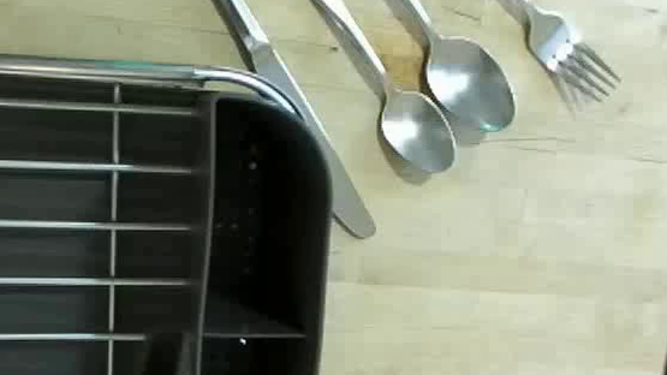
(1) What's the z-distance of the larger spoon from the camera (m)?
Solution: 0.543 metres
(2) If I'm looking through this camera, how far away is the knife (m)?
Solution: 0.499 metres
